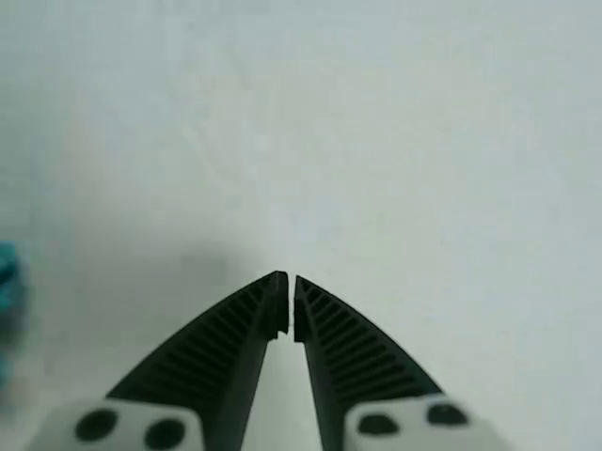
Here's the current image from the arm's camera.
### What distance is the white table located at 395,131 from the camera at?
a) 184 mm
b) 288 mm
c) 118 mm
a) 184 mm

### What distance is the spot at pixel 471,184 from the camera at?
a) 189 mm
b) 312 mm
a) 189 mm

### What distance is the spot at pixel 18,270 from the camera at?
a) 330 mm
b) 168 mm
b) 168 mm

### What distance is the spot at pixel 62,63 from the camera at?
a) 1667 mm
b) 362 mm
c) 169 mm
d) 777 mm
c) 169 mm

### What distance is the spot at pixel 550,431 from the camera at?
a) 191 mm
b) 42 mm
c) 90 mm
a) 191 mm

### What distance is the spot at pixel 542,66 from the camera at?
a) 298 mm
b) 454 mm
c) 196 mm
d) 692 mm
c) 196 mm

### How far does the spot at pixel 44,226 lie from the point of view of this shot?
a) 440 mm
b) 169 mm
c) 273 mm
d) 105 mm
b) 169 mm

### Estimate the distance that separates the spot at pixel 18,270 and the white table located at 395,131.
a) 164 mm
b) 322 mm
a) 164 mm

